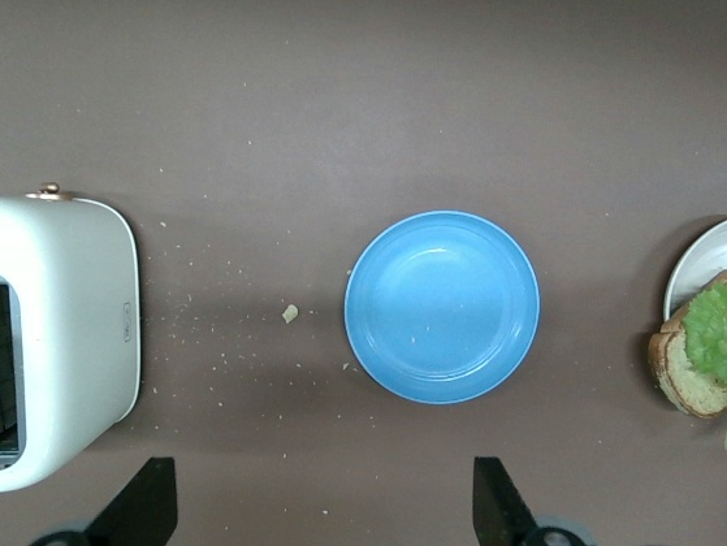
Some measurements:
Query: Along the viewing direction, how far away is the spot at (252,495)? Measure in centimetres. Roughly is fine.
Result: 55 centimeters
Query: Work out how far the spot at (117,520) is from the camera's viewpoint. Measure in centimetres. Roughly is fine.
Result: 11 centimeters
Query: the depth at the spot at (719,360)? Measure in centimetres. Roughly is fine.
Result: 48 centimeters
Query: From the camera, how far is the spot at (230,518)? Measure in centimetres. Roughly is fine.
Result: 55 centimeters
